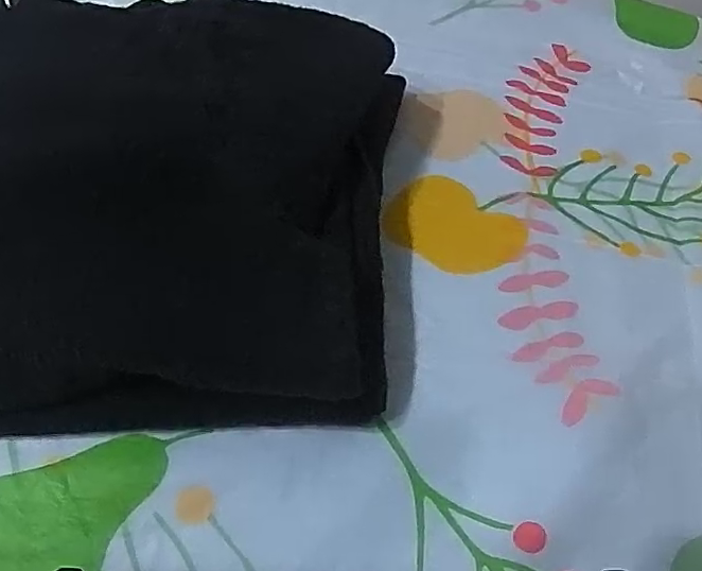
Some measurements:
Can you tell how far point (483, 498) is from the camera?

Point (483, 498) is at a depth of 27.6 centimetres.

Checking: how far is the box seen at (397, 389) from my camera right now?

I'd need a view that shows the box, and this one doesn't.

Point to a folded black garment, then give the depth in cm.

(128, 226), 28.9 centimetres

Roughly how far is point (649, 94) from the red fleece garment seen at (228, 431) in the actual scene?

The camera can't see the red fleece garment from here.

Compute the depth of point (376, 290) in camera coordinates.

From the viewpoint of this photo, point (376, 290) is 30.6 centimetres away.

